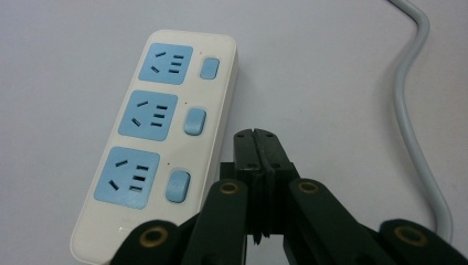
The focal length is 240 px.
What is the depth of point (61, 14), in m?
0.245
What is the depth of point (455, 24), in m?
0.210
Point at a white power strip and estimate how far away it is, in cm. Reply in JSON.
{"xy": [153, 180], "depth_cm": 14.4}
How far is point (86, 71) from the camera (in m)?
0.216
